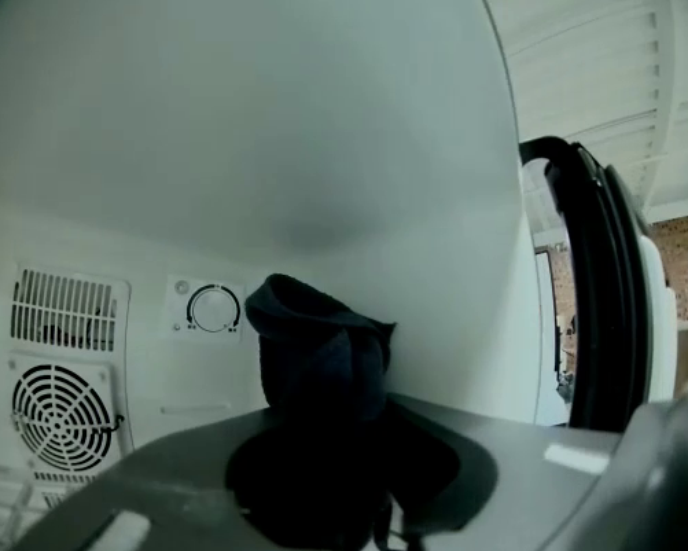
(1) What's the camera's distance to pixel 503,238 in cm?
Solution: 7.6 cm
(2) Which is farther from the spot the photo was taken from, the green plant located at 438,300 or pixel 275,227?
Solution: not in view
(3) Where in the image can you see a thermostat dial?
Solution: 213,307
